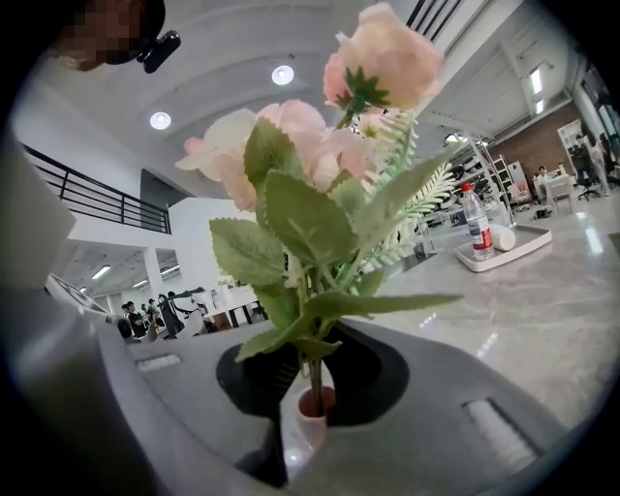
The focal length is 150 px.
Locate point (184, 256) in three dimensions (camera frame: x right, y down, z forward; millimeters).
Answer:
(-3499, 323, 3223)

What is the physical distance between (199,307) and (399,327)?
12.548 feet

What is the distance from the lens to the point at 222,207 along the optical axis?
3.364m

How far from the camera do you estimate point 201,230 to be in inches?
129.42

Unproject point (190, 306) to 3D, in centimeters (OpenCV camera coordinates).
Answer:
(-245.3, 124.2, 228.6)

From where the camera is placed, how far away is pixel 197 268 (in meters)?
3.207

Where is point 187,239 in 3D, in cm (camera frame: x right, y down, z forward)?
(-341.2, -12.5, 325.5)

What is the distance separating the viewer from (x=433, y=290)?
1.132ft

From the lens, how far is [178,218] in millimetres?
3292

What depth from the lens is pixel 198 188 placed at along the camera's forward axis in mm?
5266

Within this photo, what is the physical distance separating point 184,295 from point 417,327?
3.550m

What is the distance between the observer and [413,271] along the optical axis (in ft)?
1.783

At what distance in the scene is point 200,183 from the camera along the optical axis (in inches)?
212.90

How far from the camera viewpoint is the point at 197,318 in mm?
1177
